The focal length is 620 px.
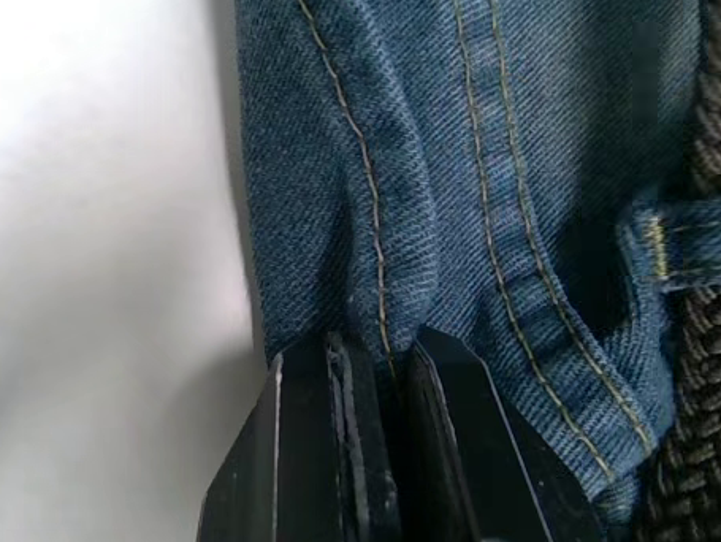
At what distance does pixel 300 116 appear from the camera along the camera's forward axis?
0.09m

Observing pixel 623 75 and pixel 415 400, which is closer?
pixel 415 400

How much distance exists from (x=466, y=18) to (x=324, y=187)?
39 millimetres

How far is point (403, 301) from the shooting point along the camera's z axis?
8.5cm

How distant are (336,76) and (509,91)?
3.6 cm

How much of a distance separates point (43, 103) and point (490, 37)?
71 millimetres

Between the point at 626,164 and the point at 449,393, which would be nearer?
the point at 449,393

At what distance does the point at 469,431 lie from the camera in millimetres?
67

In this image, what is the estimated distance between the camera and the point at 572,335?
0.320ft

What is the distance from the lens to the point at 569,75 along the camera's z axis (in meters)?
0.11

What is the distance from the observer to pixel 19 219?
0.273 ft

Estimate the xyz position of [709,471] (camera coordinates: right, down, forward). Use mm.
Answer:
(54, 31, 96)

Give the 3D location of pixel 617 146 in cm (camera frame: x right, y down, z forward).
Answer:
(4.5, -2.2, 11.3)

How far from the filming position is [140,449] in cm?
8.6

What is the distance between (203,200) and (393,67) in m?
0.04

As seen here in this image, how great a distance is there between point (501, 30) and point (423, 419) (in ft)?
0.23

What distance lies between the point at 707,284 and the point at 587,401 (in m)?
0.03

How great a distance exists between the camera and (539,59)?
4.31 inches

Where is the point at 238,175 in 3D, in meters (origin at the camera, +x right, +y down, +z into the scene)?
(-0.019, -0.015, 0.097)

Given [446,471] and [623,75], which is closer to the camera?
[446,471]

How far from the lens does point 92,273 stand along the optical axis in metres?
0.09
